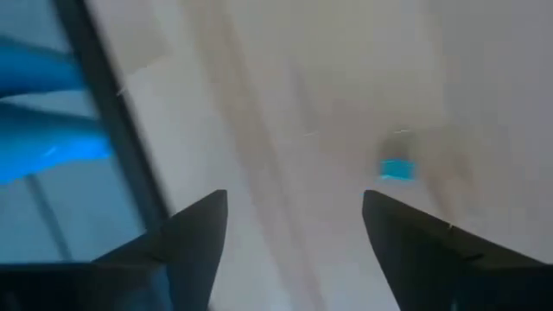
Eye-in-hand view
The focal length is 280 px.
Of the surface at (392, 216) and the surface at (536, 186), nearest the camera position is the surface at (392, 216).
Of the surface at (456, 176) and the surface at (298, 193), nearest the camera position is the surface at (456, 176).
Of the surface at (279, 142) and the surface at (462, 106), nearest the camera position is the surface at (462, 106).
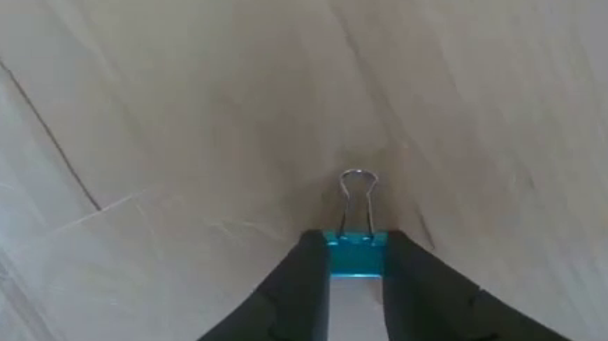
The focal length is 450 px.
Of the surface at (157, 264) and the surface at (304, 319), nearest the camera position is the surface at (304, 319).
